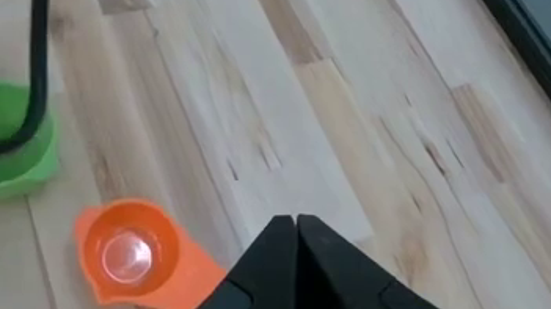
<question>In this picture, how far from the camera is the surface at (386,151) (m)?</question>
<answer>Roughly 0.408 m</answer>
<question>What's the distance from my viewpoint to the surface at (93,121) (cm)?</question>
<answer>Roughly 35.7 cm</answer>
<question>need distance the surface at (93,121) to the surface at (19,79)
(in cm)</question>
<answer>Roughly 6.3 cm</answer>
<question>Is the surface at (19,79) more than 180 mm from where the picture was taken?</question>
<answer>Yes</answer>
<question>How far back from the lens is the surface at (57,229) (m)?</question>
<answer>Roughly 0.319 m</answer>
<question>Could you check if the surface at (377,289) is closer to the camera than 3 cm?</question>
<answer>No</answer>
